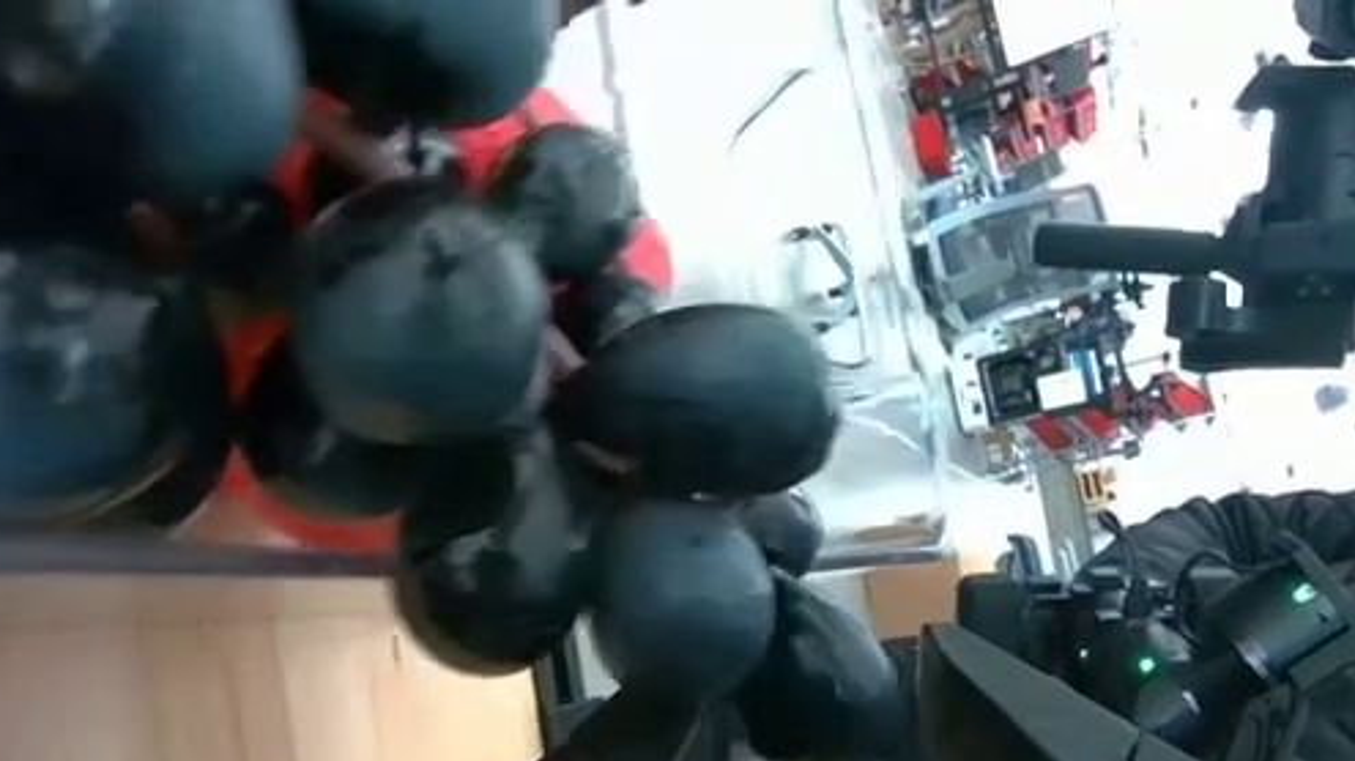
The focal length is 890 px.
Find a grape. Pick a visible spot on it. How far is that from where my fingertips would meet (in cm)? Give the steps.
Where the fingertips would meet: at (834, 656), depth ≈ 11.0 cm
Grape: at (685, 598), depth ≈ 8.1 cm
Ahead = object depth - fingertip depth = 8.1 - 11.0 = -2.9 cm
Right of the fingertips ≈ -1.6 cm
Down from the fingertips ≈ -1.0 cm
Total distance = √(ahead² + right² + down²) = √((-2.9)² + (-1.6)² + (-1.0)²) = 3.5 cm
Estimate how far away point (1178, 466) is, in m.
4.62
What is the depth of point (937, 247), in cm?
340.4
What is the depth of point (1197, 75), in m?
4.28
